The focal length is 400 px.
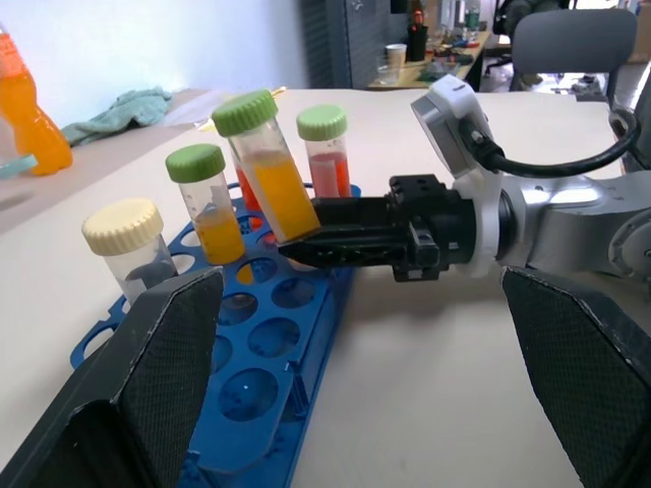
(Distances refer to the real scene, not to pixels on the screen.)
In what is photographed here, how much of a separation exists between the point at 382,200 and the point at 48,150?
1.785ft

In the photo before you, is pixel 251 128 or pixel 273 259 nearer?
pixel 251 128

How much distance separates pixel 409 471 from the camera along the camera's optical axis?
7.52 inches

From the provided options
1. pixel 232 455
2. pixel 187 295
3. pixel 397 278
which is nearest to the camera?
pixel 187 295

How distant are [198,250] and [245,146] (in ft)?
0.334

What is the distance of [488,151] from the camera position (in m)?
0.185

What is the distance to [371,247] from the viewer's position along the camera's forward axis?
0.231 metres

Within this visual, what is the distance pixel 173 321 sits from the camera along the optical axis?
72 millimetres

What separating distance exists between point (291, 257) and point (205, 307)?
157 mm

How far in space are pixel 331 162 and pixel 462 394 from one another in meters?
0.170

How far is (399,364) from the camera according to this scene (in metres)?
0.242

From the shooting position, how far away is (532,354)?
3.45 inches

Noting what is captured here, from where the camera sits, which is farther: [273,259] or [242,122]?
[273,259]

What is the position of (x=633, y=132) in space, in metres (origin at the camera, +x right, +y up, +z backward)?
(0.140, 0.052, -0.181)

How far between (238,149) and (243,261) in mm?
84

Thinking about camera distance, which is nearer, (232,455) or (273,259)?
(232,455)

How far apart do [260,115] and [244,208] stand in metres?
0.140

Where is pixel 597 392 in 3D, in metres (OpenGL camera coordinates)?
(0.046, -0.025, -0.067)

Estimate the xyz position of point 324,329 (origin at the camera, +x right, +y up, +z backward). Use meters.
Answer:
(0.000, -0.050, -0.239)

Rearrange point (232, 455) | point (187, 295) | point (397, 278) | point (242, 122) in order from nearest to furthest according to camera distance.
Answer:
point (187, 295) < point (232, 455) < point (242, 122) < point (397, 278)

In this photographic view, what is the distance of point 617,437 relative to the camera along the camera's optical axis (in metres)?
0.062

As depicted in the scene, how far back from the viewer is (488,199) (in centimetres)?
21.9

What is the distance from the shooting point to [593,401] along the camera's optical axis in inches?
2.66
